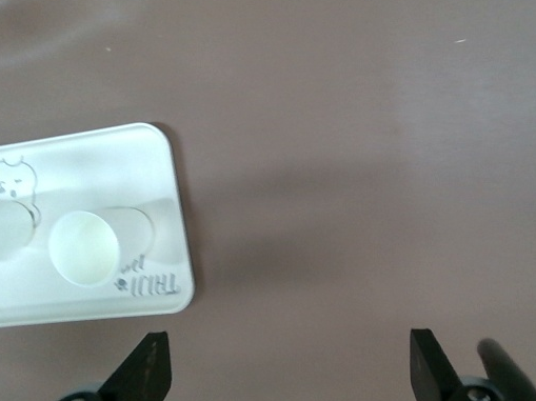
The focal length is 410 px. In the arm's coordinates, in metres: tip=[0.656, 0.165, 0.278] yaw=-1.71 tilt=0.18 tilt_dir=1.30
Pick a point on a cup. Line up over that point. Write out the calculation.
Cup: pixel (93, 243)
Going straight down, the gripper lands at: (349, 218)
Offset right in the picture: about -0.264 m
Offset up in the picture: about -0.019 m
Picture right, in the arm's axes = (cos(yaw), sin(yaw)) = (cos(-1.71), sin(-1.71)) = (-0.139, -0.990)
Picture up, in the arm's axes = (-sin(yaw), cos(yaw)) = (0.990, -0.139)
Move = offset right * picture right + offset up * picture up = -0.264 * (-0.139, -0.990) + (-0.019) * (0.990, -0.139) = (0.018, 0.264) m
Goal = tip + move = (0.656, 0.165) + (0.018, 0.264) = (0.674, 0.429) m
Distance to move = sqrt(0.018^2 + 0.264^2) = 0.265 m
Lined up before moving (within 0.02 m)? 0.265 >= 0.02, so no
